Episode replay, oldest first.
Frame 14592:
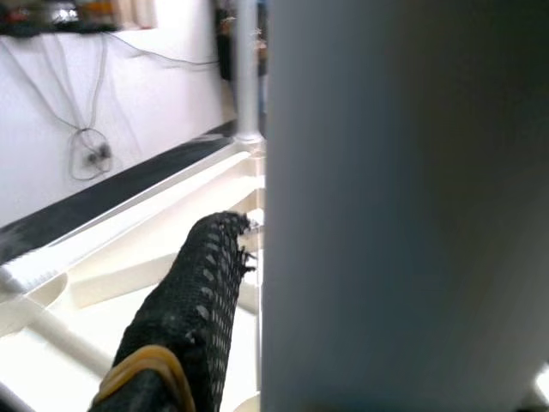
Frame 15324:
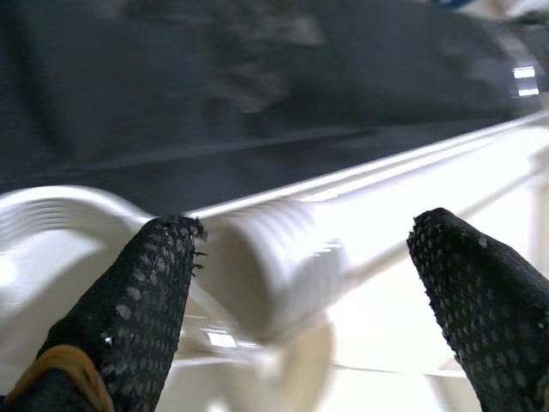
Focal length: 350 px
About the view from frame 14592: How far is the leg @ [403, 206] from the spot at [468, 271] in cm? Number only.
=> 1.4
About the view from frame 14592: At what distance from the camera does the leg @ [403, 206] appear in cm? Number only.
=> 4.4
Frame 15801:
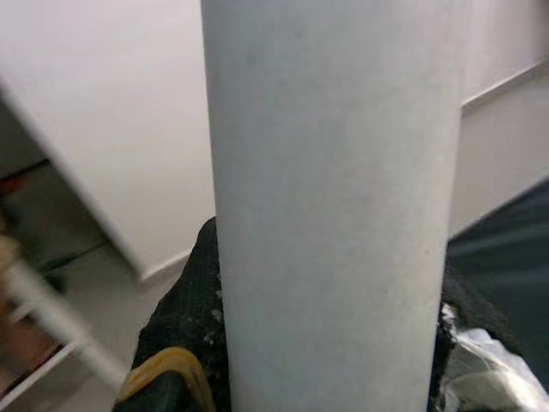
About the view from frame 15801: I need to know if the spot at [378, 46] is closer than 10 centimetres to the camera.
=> Yes.
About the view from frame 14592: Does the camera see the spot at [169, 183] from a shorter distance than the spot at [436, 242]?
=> No.
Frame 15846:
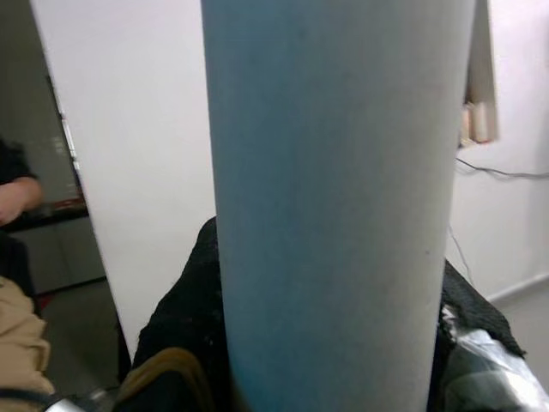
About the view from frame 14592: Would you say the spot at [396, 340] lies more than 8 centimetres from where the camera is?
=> No.
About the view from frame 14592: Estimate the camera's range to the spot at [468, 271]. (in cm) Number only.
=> 4.8
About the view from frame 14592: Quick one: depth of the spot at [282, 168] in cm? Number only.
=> 4.6
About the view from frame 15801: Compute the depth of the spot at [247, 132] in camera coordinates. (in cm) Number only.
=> 5.3
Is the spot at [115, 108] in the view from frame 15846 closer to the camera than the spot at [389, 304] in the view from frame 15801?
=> No.
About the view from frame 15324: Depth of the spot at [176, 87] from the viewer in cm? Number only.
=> 16.5
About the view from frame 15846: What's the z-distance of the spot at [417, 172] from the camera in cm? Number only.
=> 5.3
